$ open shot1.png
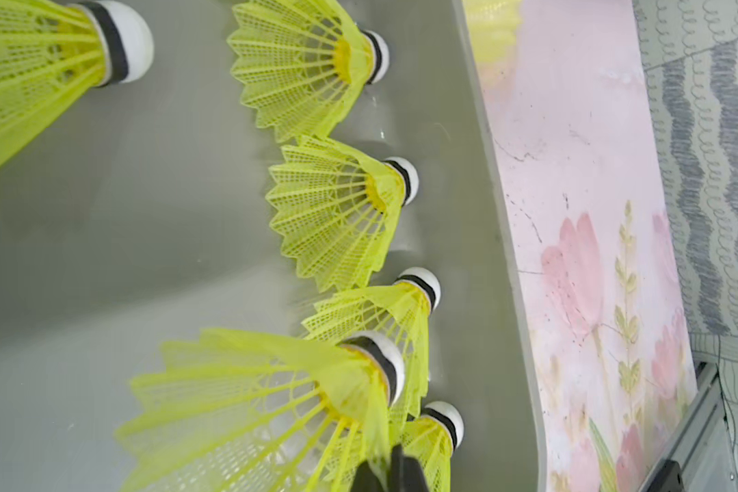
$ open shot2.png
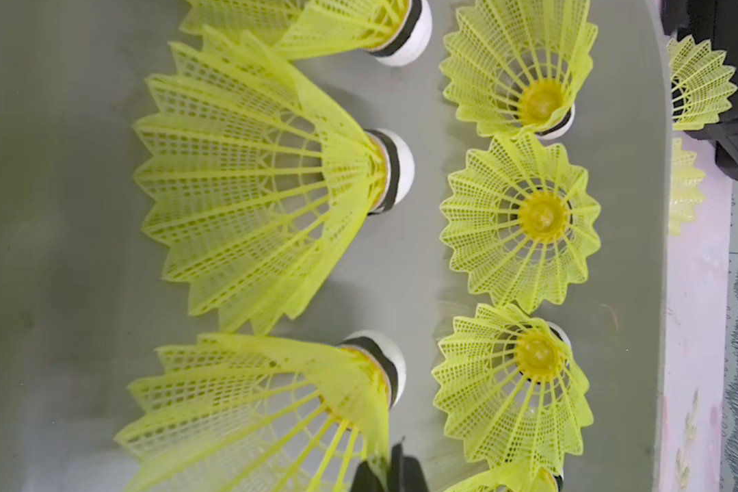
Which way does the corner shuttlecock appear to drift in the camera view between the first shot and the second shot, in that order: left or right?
right
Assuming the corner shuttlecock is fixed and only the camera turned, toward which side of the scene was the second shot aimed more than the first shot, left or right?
left
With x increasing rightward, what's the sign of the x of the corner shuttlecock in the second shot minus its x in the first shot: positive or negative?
positive
